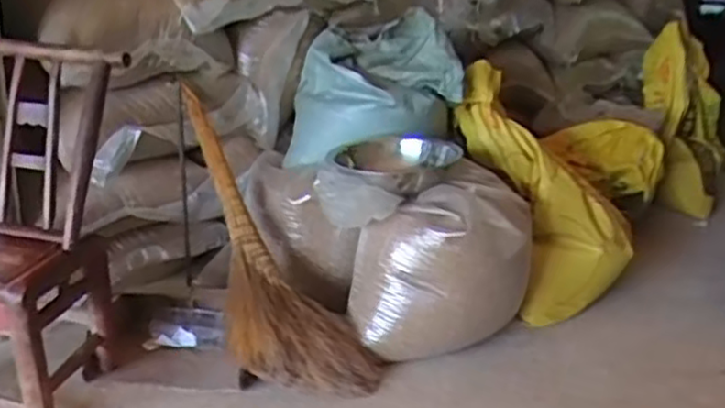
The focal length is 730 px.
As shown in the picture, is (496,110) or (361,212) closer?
(361,212)

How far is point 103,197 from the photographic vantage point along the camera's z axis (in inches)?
63.44

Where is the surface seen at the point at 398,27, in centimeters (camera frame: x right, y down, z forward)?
(8.7, -43.8, 183.7)

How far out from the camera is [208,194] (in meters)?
1.79

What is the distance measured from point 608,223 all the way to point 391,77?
64.6cm

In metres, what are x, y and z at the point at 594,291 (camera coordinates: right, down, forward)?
(0.581, 0.220, 1.864)

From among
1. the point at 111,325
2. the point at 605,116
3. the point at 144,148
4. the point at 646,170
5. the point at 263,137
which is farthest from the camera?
the point at 605,116

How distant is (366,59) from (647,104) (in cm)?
143.1

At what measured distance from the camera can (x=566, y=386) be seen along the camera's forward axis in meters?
1.51

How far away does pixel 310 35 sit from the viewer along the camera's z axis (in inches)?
69.90

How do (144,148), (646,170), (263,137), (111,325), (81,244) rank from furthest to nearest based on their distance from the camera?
(646,170), (263,137), (144,148), (111,325), (81,244)

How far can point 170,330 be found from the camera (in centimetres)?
155.6

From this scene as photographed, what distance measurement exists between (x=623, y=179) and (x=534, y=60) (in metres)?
0.48

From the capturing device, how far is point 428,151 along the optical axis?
5.533 feet

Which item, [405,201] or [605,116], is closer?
[405,201]

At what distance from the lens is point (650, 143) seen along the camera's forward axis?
2.33 metres

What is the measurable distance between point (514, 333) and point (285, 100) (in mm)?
826

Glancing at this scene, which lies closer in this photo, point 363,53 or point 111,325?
point 111,325

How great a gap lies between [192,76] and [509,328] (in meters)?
0.94

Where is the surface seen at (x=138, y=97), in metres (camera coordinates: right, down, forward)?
(-0.503, -0.239, 1.625)

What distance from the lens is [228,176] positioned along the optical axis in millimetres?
1600

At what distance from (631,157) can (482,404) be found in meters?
1.18

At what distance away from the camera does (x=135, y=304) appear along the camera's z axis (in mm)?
1576
